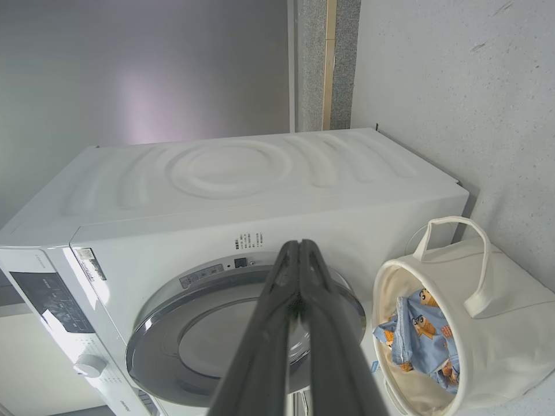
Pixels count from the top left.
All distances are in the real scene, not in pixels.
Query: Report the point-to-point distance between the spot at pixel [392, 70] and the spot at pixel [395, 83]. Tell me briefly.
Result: 1.6in
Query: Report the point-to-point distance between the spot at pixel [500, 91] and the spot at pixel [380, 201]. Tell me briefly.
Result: 11.0in
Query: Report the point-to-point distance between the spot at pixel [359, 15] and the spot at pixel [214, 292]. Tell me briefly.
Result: 37.0in
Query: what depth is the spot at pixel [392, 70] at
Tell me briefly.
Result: Maybe 29.5in.
